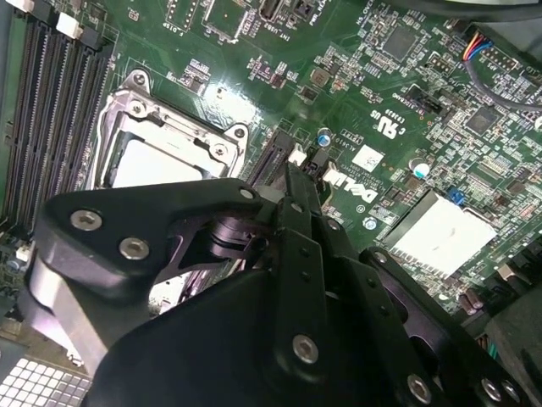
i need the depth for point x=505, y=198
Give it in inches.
I'd estimate 7.3 in.

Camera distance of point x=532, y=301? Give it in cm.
Around 18.5 cm.

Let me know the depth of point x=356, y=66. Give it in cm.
Around 15.7 cm.

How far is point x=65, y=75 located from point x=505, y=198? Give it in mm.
It comes to 241 mm.

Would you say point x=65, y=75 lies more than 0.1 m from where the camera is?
Yes

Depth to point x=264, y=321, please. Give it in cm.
Somewhere near 7.2 cm.

